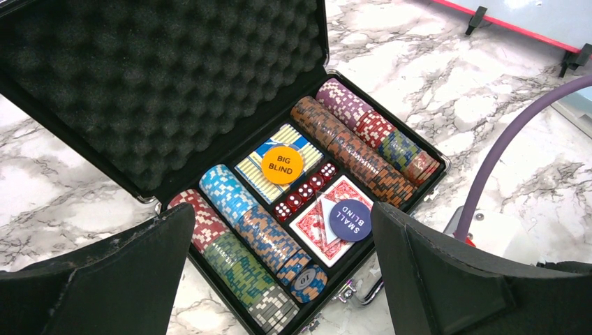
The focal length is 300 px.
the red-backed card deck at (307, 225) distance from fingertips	7.8 inches
